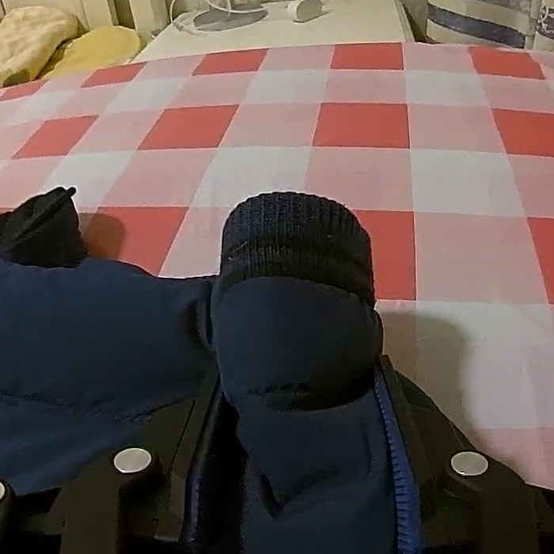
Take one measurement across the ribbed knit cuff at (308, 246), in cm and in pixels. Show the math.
Physical span ≈ 4.0 cm
Opposite edges: (222, 237), (371, 254)
Span in pixels = √((371 - 222)² + (254 - 237)²) = 150 px
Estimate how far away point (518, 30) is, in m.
0.62
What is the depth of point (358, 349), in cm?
10.9
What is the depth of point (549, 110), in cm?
28.5
